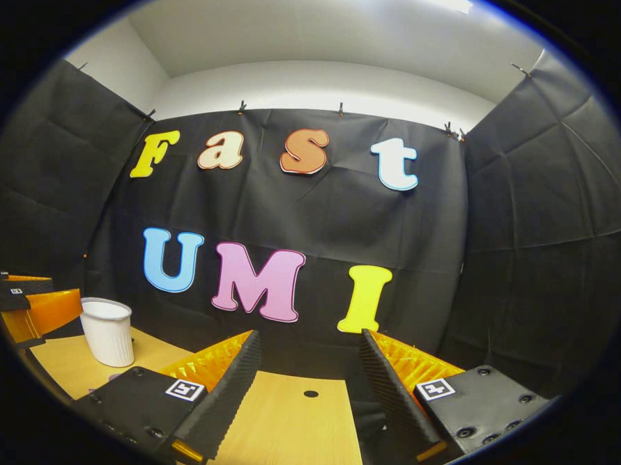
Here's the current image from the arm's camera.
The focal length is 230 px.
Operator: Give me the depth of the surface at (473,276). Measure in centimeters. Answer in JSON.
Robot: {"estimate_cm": 66.0}
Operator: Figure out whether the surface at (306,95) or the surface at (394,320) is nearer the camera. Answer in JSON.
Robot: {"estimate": "surface at (394,320)"}
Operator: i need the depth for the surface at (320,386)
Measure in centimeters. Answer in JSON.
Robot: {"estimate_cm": 70.1}
